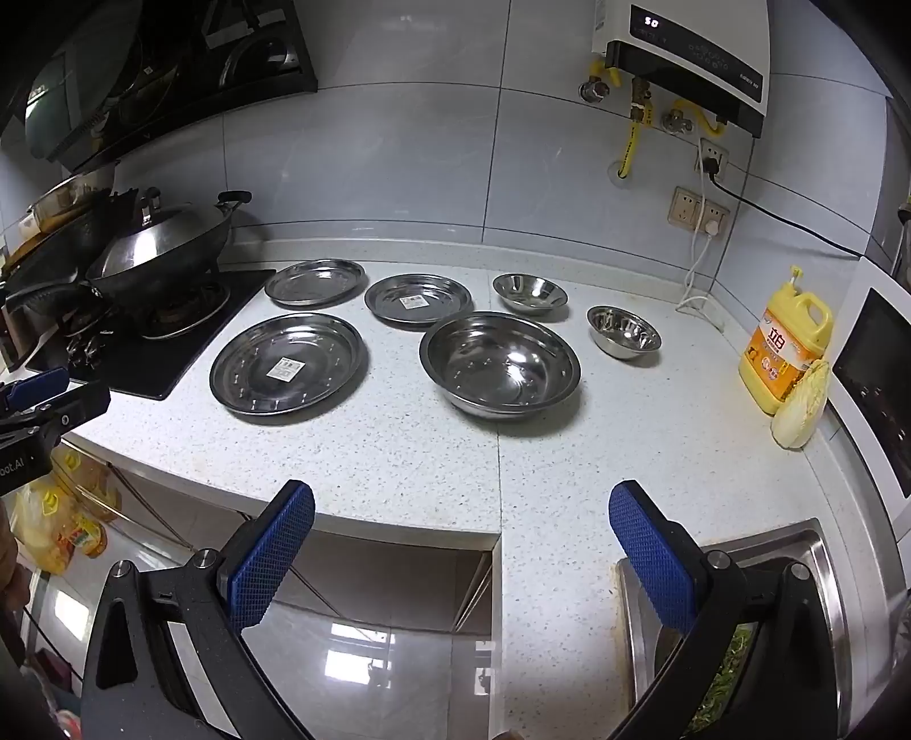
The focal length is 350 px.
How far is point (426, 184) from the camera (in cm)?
59.9
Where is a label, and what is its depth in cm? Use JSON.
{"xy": [286, 368], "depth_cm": 39.9}
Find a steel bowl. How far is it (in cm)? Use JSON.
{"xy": [498, 366], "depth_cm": 43.3}
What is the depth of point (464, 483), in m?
0.317
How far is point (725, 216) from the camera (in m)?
0.562
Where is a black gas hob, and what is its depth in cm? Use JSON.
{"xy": [159, 368], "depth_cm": 38.2}
